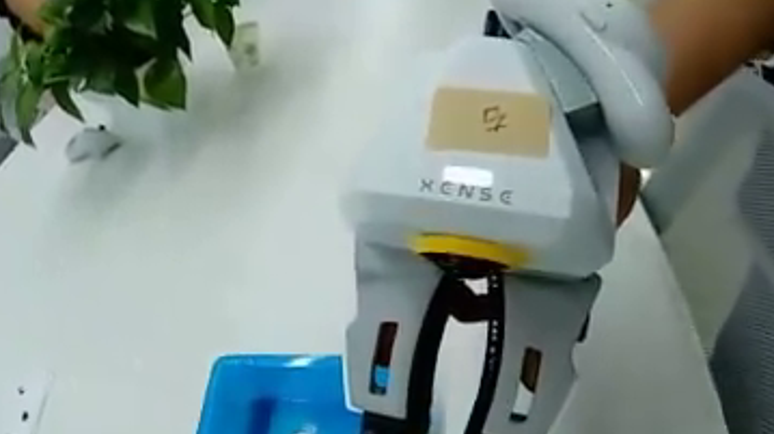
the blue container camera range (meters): 0.29
